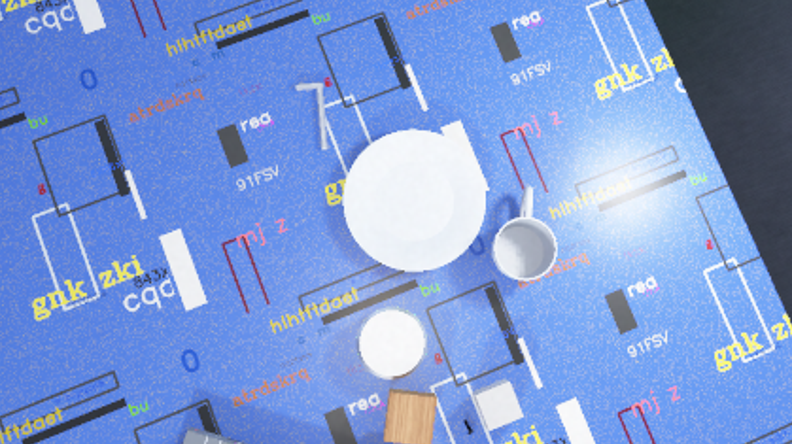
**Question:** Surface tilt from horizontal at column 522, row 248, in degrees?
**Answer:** 0

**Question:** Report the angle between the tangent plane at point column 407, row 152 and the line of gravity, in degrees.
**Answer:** 66

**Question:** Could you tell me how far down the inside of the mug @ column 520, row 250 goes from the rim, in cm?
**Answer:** 5

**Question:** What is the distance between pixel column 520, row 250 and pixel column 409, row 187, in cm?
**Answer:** 16

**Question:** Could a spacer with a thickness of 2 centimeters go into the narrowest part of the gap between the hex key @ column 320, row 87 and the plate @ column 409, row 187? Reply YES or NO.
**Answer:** YES

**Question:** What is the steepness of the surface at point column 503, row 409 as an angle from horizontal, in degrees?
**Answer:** 0

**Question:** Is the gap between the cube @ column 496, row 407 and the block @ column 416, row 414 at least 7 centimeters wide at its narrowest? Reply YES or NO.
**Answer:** NO

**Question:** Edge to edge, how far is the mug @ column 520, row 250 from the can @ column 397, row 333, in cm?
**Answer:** 11

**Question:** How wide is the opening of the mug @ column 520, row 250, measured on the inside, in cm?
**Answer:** 7

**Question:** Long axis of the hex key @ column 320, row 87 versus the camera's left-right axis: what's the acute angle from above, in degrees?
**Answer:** 85

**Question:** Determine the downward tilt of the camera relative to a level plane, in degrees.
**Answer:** 84

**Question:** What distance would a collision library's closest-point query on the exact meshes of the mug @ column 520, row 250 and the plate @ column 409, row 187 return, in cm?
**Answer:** 2

